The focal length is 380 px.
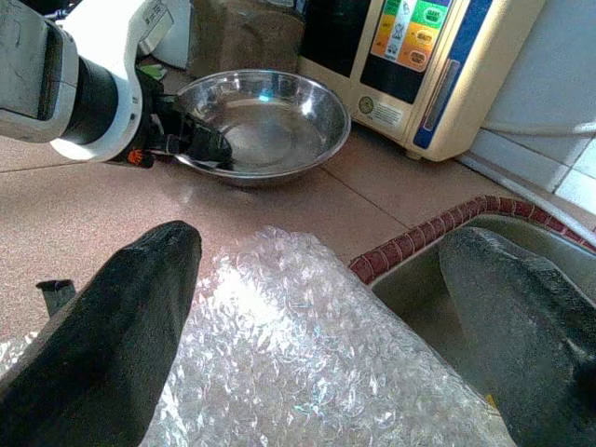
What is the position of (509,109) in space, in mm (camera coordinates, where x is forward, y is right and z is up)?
(456, 259, 133)

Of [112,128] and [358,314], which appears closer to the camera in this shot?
[358,314]

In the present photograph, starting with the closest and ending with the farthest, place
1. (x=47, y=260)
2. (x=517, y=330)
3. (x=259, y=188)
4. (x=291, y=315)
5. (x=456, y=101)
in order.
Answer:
(x=517, y=330)
(x=291, y=315)
(x=47, y=260)
(x=259, y=188)
(x=456, y=101)

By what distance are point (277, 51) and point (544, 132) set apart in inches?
12.69

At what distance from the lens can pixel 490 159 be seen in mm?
480

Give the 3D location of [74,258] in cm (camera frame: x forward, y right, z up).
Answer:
(20.3, -12.2, -2.2)

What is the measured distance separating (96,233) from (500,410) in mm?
221

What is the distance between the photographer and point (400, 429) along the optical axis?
0.12 m

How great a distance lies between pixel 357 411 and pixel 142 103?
0.654ft

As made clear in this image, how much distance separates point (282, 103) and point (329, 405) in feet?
1.06

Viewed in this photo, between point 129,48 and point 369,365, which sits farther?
point 129,48

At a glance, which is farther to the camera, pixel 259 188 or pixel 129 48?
pixel 259 188

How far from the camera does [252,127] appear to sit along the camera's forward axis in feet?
1.22

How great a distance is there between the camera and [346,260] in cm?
25.6

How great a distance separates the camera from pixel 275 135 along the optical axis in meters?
0.37

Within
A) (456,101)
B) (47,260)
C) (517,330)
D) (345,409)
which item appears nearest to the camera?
(517,330)

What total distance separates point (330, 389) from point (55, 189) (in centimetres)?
22.5

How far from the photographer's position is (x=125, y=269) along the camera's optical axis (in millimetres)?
69

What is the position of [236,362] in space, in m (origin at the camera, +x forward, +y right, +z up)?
(0.139, -0.023, -0.054)

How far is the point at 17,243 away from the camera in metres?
0.20

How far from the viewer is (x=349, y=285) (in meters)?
0.17

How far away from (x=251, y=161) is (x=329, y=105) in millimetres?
100

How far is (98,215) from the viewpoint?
0.24 m
